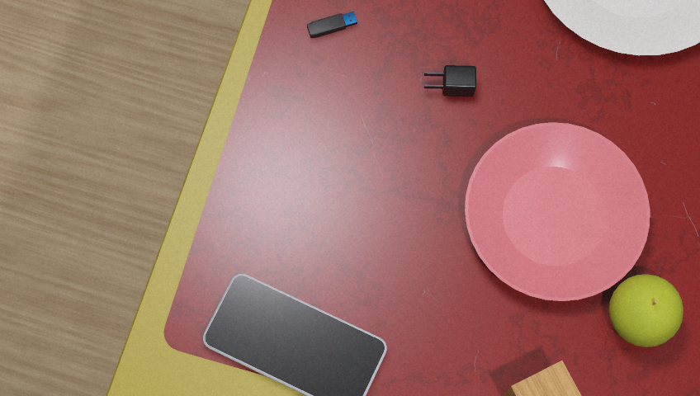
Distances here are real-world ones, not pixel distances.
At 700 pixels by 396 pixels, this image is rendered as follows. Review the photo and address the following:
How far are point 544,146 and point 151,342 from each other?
1.332 feet

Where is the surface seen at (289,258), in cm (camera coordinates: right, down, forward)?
(-5.6, 5.6, 126.0)

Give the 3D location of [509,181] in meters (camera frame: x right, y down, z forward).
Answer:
(0.149, -0.016, 1.276)

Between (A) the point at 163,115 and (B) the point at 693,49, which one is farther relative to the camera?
(A) the point at 163,115

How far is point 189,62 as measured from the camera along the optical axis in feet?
6.554

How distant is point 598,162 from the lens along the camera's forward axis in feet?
4.182

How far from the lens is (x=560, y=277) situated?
1247mm

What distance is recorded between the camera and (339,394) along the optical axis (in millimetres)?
1218

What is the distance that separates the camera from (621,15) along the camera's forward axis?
132.5cm

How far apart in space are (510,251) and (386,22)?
25.6 centimetres

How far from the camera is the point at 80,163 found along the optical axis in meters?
1.954

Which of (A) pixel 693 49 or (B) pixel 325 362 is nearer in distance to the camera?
(B) pixel 325 362

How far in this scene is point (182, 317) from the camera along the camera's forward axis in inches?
48.98

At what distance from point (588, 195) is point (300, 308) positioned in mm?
290

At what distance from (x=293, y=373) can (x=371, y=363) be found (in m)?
0.071

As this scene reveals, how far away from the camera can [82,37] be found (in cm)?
200.7

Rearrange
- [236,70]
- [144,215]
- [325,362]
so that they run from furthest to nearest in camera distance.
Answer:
[144,215]
[236,70]
[325,362]

